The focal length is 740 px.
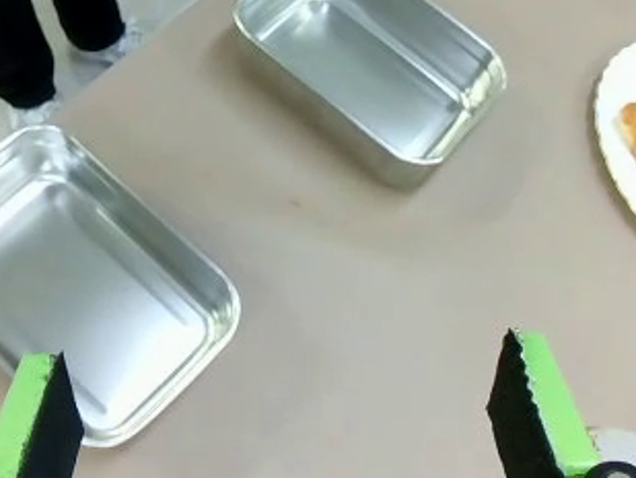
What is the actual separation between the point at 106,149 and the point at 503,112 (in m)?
0.315

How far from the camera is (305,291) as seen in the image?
498 millimetres

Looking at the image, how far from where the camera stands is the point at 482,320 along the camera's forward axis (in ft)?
1.694

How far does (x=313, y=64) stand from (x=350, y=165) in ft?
0.292

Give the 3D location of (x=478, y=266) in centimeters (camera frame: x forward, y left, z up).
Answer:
(53.1, -11.7, -2.1)

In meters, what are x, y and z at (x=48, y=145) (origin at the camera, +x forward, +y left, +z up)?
(0.454, 0.174, 0.060)

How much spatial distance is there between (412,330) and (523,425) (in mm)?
377

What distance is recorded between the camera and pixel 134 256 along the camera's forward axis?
1.563ft

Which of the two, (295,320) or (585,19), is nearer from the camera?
(295,320)

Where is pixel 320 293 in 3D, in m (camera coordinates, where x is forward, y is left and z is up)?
(0.499, -0.002, -0.037)

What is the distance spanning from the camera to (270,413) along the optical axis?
0.462 metres

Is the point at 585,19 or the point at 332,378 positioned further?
the point at 585,19

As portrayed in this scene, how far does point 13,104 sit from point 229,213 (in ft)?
2.908

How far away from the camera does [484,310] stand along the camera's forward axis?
1.702 feet

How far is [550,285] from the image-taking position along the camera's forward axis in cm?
53.8

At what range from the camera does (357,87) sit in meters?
0.566

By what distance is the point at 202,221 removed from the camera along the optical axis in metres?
0.501

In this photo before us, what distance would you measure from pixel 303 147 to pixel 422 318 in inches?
5.91

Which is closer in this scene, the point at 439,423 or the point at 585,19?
the point at 439,423

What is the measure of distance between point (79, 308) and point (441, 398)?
24.6cm

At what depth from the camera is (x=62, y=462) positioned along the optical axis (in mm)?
127
